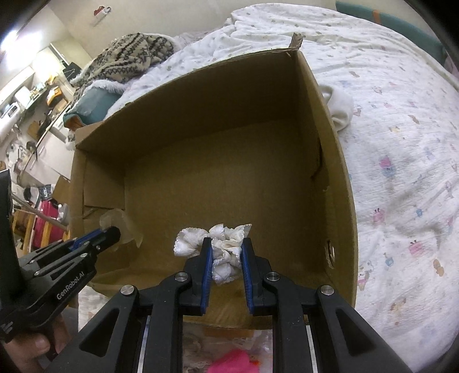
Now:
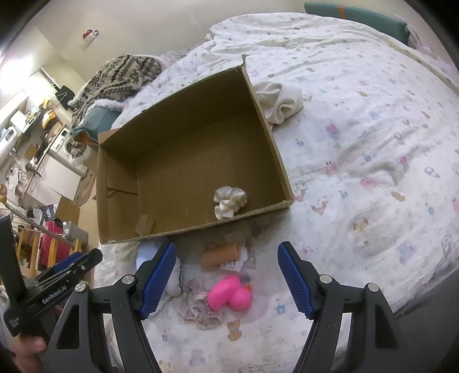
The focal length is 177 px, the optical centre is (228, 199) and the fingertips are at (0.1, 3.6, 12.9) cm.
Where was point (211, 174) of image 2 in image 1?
[223, 203]
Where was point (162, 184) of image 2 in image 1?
[156, 203]
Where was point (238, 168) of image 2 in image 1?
[264, 202]
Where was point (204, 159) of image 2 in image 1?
[216, 179]
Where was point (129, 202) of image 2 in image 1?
[112, 220]
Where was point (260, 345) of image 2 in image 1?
out of view
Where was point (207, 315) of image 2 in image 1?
out of view
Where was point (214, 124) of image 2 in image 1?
[235, 130]
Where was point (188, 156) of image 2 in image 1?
[194, 171]
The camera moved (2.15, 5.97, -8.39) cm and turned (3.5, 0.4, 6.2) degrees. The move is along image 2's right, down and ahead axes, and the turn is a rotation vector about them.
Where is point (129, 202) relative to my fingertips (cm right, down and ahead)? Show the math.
Same point in image 1: (112, 220)
Lens distortion: too large to triangulate
Estimated depth: about 30.6 cm
Right of the camera: about -19.1 cm
Down from the camera: about 0.6 cm
Offset = (right, down, depth) - fingertips = (-19.1, 0.6, 30.6) - (0.1, 3.6, 12.9) = (-19.2, -3.0, 17.7) cm
Between the fingers? no
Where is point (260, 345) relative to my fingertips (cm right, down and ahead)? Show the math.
Same point in image 1: out of view, so can't triangulate
Estimated depth: about 13.8 cm
Right of the camera: about 3.5 cm
Down from the camera: about 15.6 cm
Offset = (right, down, depth) - fingertips = (3.5, 15.6, 13.8) - (0.1, 3.6, 12.9) = (3.4, 12.0, 0.9) cm
Between the fingers? no
